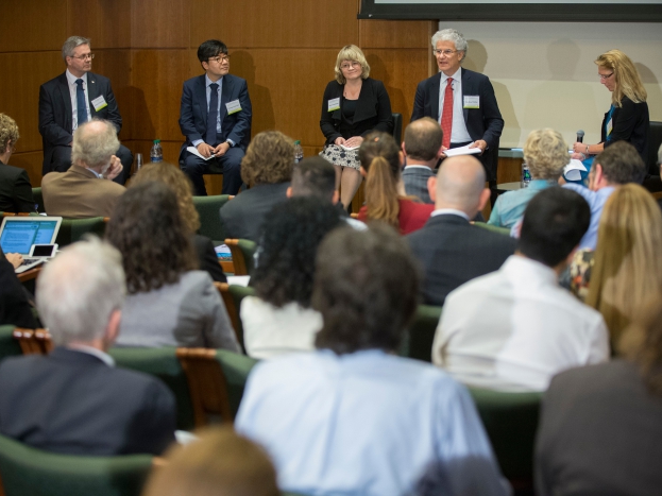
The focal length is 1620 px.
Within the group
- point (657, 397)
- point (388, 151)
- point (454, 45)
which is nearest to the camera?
point (657, 397)

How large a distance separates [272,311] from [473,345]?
610 mm

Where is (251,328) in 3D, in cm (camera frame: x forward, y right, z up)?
(455, -22, -23)

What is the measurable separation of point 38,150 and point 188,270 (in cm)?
1017

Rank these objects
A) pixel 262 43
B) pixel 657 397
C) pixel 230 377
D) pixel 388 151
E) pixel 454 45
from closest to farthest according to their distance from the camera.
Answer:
pixel 657 397 < pixel 230 377 < pixel 388 151 < pixel 454 45 < pixel 262 43

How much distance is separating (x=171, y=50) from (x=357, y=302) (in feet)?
44.3

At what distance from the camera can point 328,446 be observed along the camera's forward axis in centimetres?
308

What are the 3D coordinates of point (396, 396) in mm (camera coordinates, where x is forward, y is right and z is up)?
(3034, 124, -279)

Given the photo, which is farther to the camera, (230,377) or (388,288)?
(230,377)

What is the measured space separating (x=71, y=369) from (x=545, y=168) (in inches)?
201

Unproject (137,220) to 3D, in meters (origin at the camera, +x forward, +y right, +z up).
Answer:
(5.08, -0.61, 0.09)

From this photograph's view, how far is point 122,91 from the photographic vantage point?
16.6 m

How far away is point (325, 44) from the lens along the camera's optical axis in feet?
51.1

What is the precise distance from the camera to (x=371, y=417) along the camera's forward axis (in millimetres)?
3023

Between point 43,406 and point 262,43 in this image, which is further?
point 262,43

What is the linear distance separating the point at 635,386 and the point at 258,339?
69.1 inches

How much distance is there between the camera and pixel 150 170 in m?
7.07

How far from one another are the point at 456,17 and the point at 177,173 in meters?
7.46

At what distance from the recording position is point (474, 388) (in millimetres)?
3752

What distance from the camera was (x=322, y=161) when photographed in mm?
7051

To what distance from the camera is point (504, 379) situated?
4.22 metres

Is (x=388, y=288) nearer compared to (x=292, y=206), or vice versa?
(x=388, y=288)

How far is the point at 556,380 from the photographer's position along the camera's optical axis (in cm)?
319
